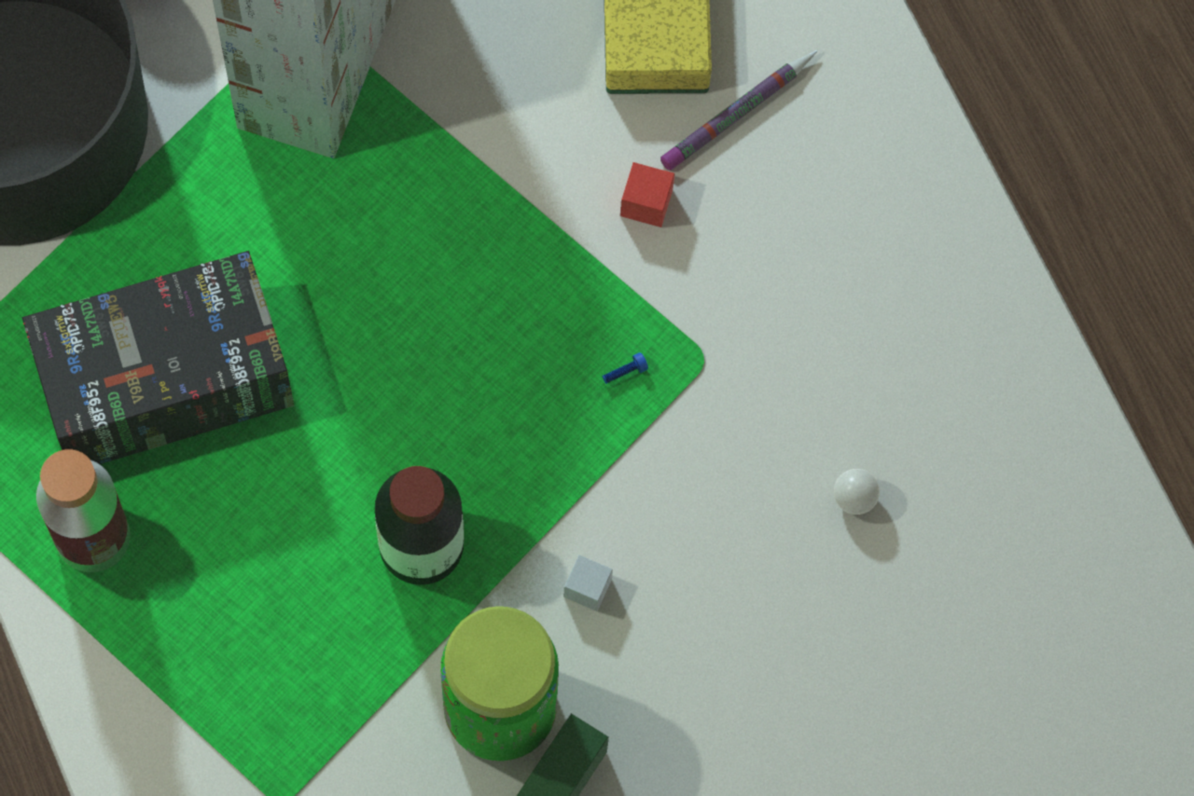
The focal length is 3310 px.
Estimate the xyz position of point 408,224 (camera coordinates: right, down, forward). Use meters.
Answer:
(-0.115, -0.106, 2.012)

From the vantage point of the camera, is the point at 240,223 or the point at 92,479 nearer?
the point at 92,479

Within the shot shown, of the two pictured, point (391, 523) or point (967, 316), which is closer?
point (391, 523)

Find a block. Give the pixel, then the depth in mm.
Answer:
[588,583], 1919 mm

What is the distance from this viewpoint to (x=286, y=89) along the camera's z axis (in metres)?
1.948

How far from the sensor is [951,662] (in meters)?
1.931

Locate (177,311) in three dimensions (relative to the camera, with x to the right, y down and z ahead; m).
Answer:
(-0.243, -0.050, 1.923)

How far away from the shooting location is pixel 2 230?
197.7 cm

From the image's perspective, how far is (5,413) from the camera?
196.6 centimetres

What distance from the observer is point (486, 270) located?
2003mm

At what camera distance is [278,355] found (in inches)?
75.41

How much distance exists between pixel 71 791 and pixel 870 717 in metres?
0.461

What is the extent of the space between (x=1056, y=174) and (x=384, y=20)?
1161 millimetres

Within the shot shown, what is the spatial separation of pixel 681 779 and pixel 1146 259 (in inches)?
50.04

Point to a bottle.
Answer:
(82, 512)

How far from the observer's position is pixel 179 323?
1920 mm

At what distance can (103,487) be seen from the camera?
6.084 feet

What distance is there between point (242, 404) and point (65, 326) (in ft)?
0.367
